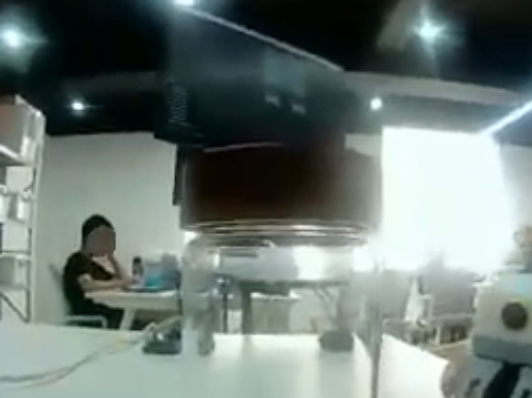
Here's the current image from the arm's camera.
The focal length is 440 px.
Say the depth of the brown lid. I need it in centimeters. Return JSON.
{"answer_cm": 14}
What is the length of the brown lid at its widest or tallest, whichever is longer, in centimeters? Return JSON.
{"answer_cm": 7}
